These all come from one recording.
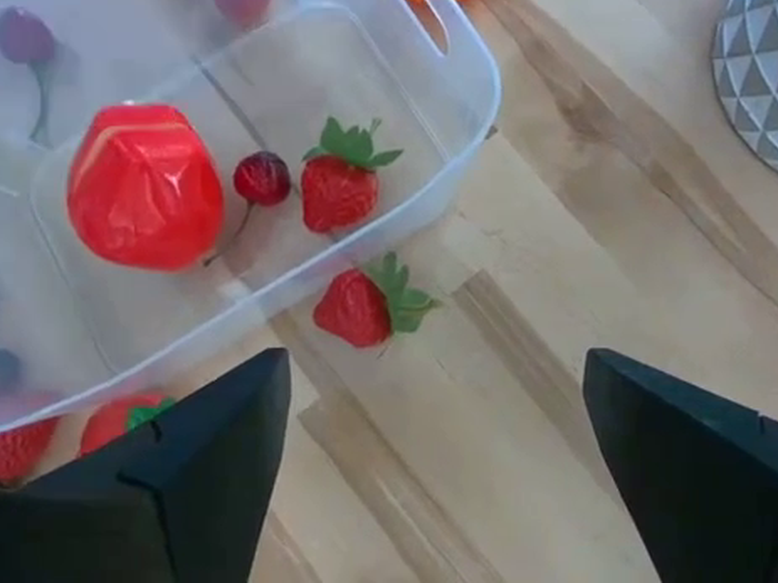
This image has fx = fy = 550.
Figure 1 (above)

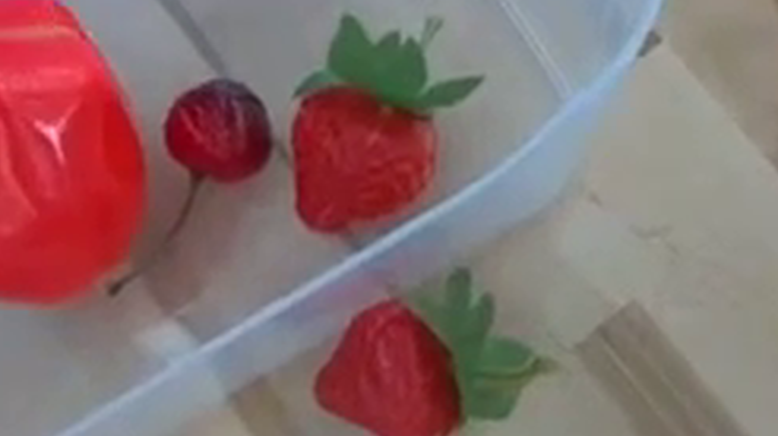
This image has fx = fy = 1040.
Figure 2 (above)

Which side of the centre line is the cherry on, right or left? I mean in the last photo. Left
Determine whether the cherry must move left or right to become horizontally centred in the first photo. Right
